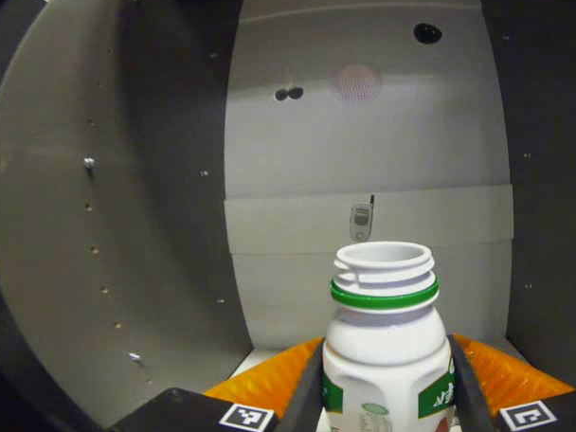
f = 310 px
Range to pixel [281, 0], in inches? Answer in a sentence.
From the lens, pixel [281, 0] is about 12.8 in away.

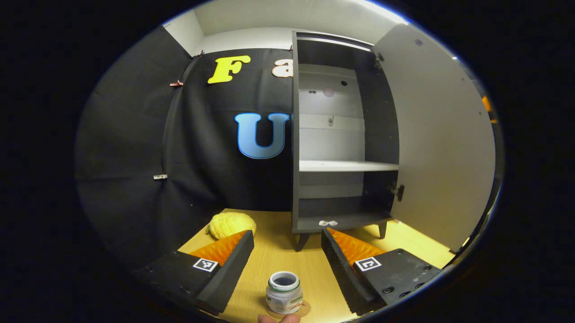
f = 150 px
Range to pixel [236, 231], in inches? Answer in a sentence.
From the lens, pixel [236, 231] is about 16.9 in away.

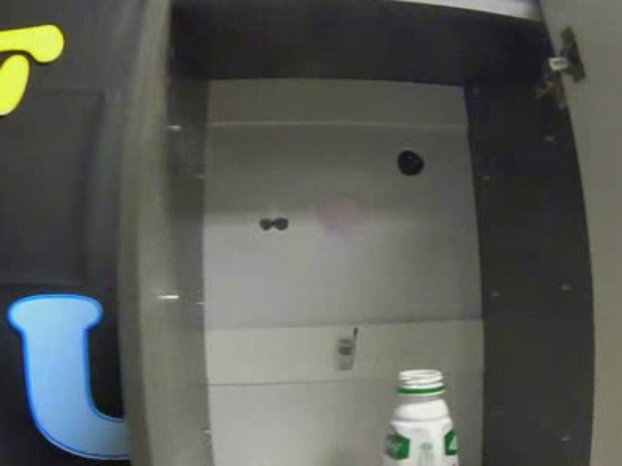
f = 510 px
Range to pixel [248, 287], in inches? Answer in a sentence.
From the lens, pixel [248, 287] is about 23.3 in away.

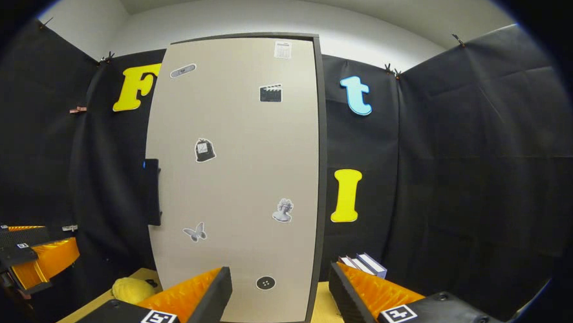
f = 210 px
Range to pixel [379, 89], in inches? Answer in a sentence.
From the lens, pixel [379, 89] is about 43.5 in away.

